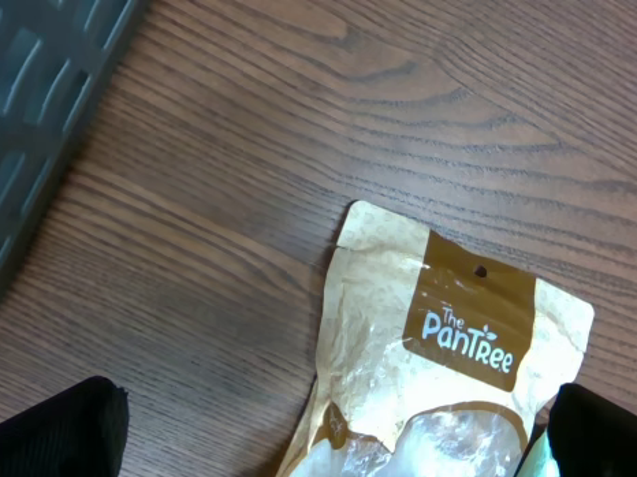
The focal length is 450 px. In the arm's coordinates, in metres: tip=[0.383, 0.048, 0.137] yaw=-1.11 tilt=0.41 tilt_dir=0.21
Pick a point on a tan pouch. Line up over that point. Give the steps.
Tan pouch: at (454, 336)
Where the gripper would land: (301, 294)
Gap right in the image ≈ 0.072 m
Gap up in the image ≈ -0.016 m
Image right, in the arm's axes = (cos(yaw), sin(yaw)) = (cos(-1.11), sin(-1.11)) = (0.445, -0.896)
Image up, in the arm's axes = (-sin(yaw), cos(yaw)) = (0.896, 0.445)
Move = gap right × image right + gap up × image up = 0.072 × (0.445, -0.896) + (-0.016) × (0.896, 0.445) = (0.018, -0.072) m
Goal = tip + move = (0.383, 0.048) + (0.018, -0.072) = (0.401, -0.024) m
Distance to move = √(0.018² + (-0.072)²) = 0.074 m
Already lined up (within 0.02 m)? 0.074 ≥ 0.02, so no
